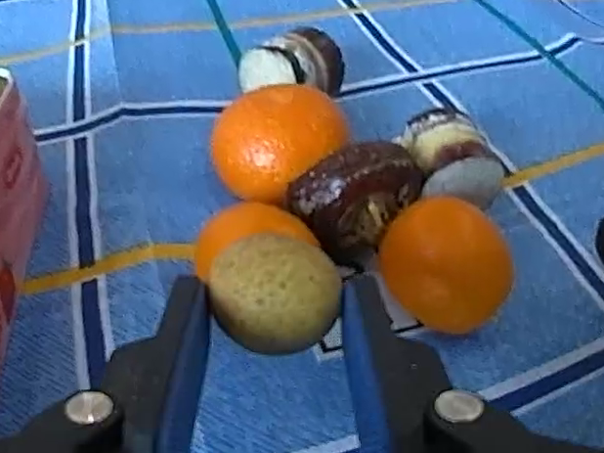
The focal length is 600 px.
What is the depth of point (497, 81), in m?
0.271
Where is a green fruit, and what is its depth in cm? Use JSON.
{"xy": [272, 288], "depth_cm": 11.1}
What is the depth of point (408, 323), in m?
0.164
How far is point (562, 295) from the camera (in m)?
0.171
